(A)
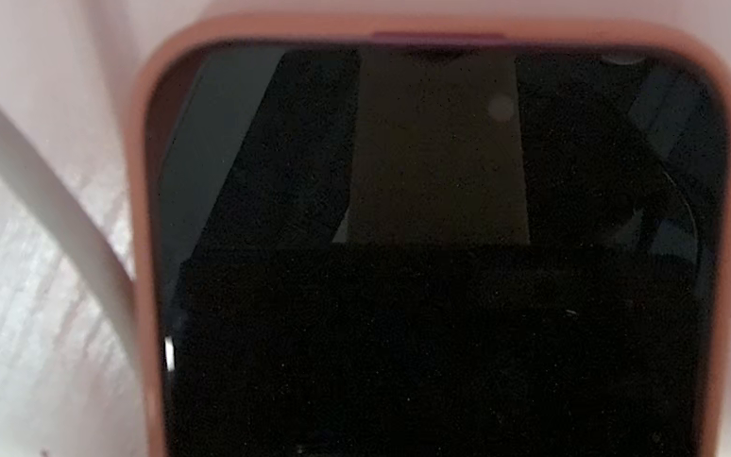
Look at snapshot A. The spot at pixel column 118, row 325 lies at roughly 10 centimeters from the camera.
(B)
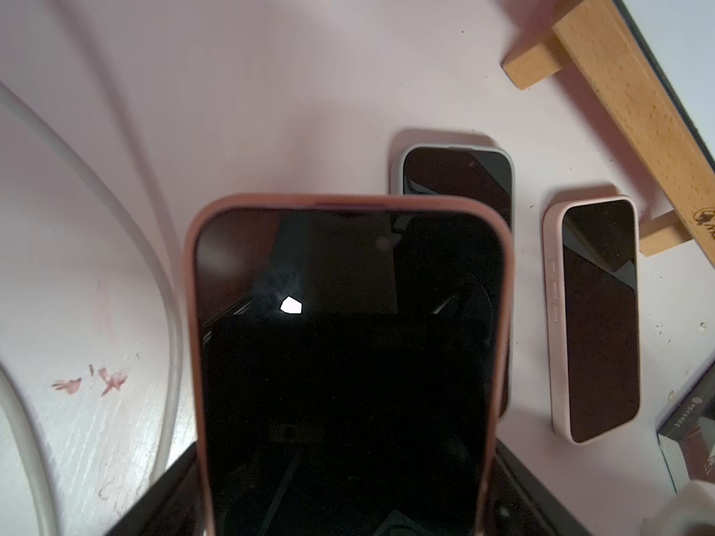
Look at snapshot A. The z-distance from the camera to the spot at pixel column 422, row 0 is 8 centimeters.
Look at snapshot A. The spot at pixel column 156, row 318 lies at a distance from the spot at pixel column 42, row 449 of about 4 centimeters.
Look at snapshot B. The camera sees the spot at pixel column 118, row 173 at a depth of 13 centimeters.
